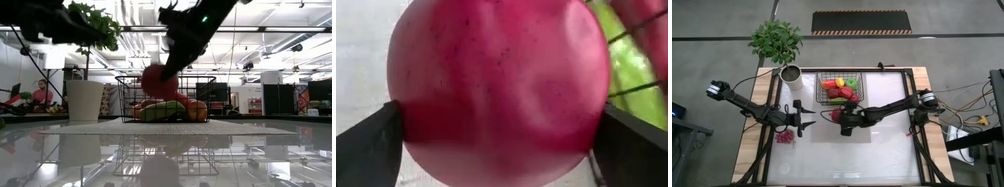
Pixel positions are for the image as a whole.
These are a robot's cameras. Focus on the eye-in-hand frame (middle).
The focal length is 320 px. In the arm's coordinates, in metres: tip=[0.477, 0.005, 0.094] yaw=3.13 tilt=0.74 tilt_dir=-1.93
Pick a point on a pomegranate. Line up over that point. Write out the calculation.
Pomegranate: at (497, 83)
Where the gripper would land: (506, 121)
Error right in the image: about -0.014 m
Error up in the image: about 0.004 m
Image right, in the arm's axes = (cos(yaw), sin(yaw)) = (cos(3.13), sin(3.13)) = (-1.000, 0.012)
Image up, in the arm's axes = (-sin(yaw), cos(yaw)) = (-0.012, -1.000)
Move = error right * image right + error up * image up = -0.014 * (-1.000, 0.012) + 0.004 * (-0.012, -1.000) = (0.014, -0.004) m
Target = tip + move = (0.477, 0.005) + (0.014, -0.004) = (0.491, 0.001) m
Length of the move = sqrt(0.014^2 + (-0.004)^2) = 0.015 m
Lined up before moving (within 0.02 m)? 0.015 < 0.02, so yes
